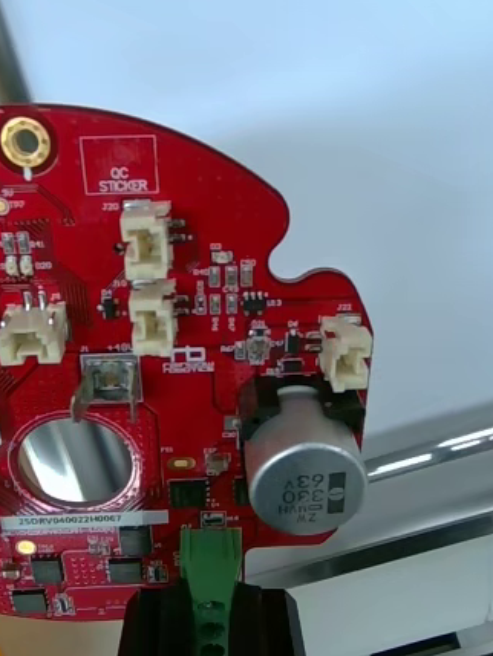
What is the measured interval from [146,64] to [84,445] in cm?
10.6

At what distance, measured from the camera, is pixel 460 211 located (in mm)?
187

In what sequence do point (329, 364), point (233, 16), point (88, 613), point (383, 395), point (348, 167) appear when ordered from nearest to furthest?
point (329, 364) → point (88, 613) → point (233, 16) → point (348, 167) → point (383, 395)

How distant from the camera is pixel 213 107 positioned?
0.16 m

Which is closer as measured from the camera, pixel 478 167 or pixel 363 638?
pixel 478 167

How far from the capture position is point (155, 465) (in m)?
0.12

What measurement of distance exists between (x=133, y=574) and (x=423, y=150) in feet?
0.45

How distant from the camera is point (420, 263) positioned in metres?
0.19

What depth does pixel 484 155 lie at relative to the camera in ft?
0.59

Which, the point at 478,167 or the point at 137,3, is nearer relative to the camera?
the point at 137,3

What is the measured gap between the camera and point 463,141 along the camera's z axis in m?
0.18

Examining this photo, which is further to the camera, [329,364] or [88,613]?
[88,613]

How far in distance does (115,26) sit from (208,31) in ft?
0.08

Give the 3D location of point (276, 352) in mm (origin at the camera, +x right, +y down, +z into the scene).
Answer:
(5, 4, 110)

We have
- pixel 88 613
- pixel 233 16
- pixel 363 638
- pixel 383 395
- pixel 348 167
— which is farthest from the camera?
pixel 363 638

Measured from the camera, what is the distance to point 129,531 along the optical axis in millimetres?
123

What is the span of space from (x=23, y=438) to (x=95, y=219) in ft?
0.15

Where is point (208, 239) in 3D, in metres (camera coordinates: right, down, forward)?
(-0.006, -0.015, 0.099)

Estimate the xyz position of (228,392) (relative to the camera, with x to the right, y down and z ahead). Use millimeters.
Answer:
(-3, 12, 112)

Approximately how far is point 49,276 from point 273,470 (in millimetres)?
49

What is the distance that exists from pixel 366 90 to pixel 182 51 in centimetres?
5.2

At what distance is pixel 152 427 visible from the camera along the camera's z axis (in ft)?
0.37

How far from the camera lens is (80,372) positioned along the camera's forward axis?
0.350 feet
